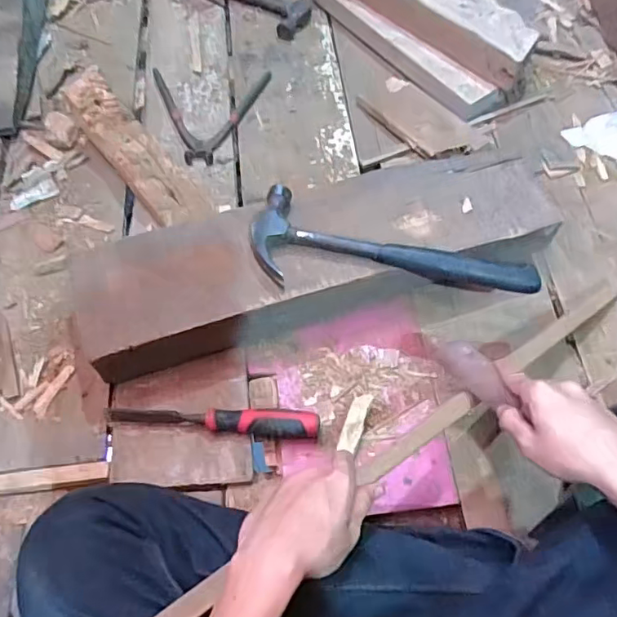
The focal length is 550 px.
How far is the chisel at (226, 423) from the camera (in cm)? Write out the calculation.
Edge pixels: (109, 421), (319, 423)
Physical size parallel to the image plane ~ 23.4 cm
Size in the image = sqrt((319 - 109)**2 + (423 - 421)**2) = 210 px
Distance = focal length * physical size / size in the image = 550 * 23.4 / 210 = 61.3 cm
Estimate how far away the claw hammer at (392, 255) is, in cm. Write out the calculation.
Edge pixels: (265, 200), (541, 288)
Physical size parallel to the image plane ~ 32.7 cm
Size in the image = sqrt((541 - 265)**2 + (288 - 200)**2) = 290 px
Distance = focal length * physical size / size in the image = 550 * 32.7 / 290 = 62.0 cm
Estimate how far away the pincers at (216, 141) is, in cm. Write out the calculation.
Edge pixels: (152, 75), (271, 75)
Physical size parallel to the image plane ~ 18.2 cm
Size in the image = 271 - 152 = 119 px
Distance = focal length * physical size / size in the image = 550 * 18.2 / 119 = 84.1 cm
